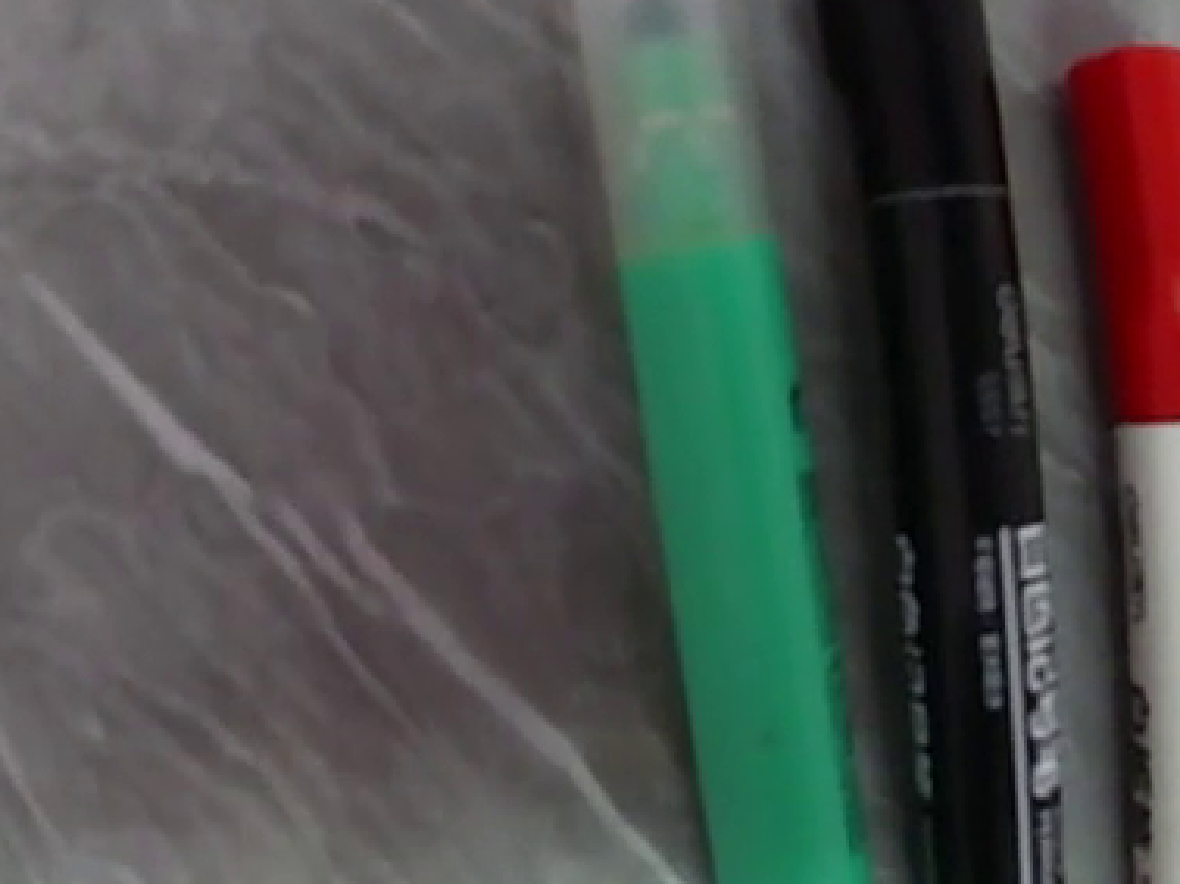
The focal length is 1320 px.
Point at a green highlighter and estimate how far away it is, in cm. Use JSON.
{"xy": [757, 663], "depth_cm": 12.0}
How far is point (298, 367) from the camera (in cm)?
11.9
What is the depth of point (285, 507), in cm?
12.0
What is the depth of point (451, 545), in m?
0.124
